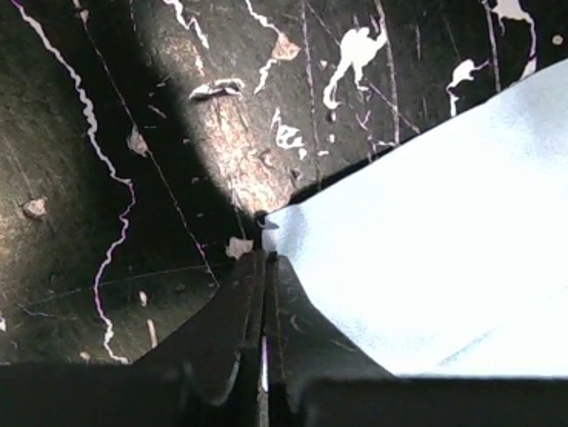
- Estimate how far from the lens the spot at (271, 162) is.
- 146 mm
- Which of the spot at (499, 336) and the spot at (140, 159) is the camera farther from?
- the spot at (499, 336)
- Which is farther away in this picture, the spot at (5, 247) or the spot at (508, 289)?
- the spot at (508, 289)
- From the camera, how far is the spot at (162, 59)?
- 131 mm
